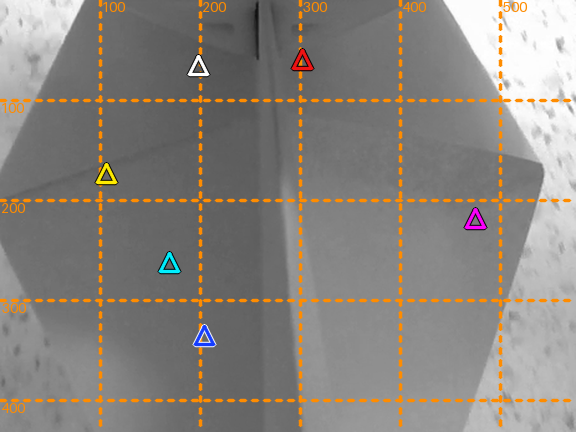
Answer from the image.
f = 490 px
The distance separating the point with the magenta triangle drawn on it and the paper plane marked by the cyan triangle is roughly 5.2 cm.
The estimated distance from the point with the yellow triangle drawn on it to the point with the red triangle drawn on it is 3.9 cm.
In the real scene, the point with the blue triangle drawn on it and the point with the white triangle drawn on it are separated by 4.8 cm, point to point.
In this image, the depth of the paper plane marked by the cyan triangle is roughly 8.3 cm.
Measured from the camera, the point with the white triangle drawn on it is 8.7 cm away.
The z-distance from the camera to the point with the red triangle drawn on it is 8.5 cm.
